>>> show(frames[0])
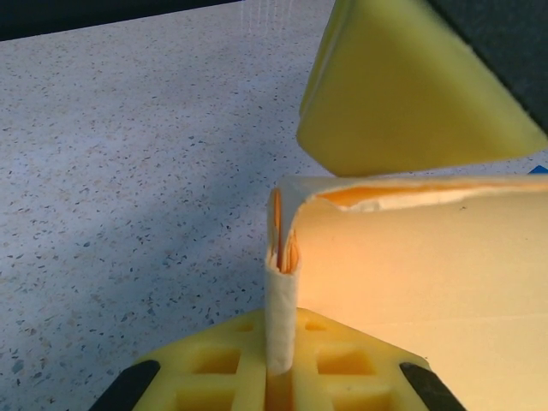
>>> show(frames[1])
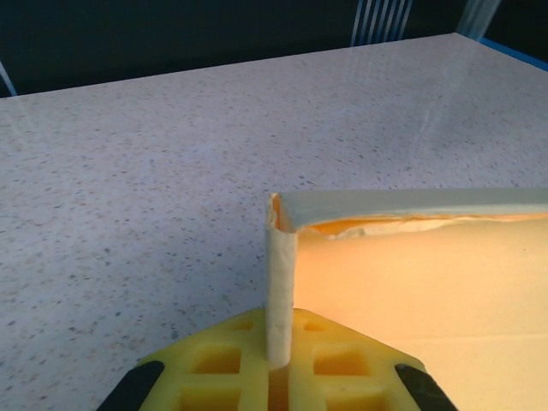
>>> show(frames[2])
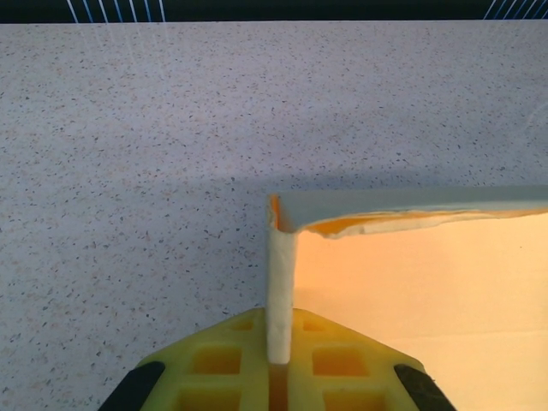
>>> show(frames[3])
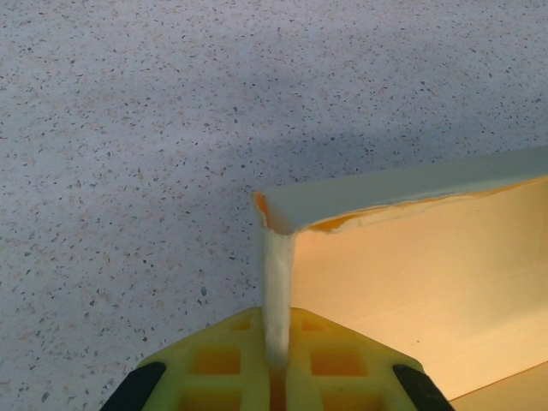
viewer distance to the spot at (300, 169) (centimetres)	24.6
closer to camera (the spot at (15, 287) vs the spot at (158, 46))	spot at (15, 287)
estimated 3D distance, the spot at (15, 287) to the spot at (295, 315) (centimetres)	19.2
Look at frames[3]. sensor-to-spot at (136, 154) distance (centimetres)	23.8
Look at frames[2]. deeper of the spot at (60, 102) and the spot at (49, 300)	spot at (60, 102)
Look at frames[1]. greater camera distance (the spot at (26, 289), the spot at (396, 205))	spot at (26, 289)
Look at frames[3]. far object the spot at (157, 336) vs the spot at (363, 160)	spot at (363, 160)
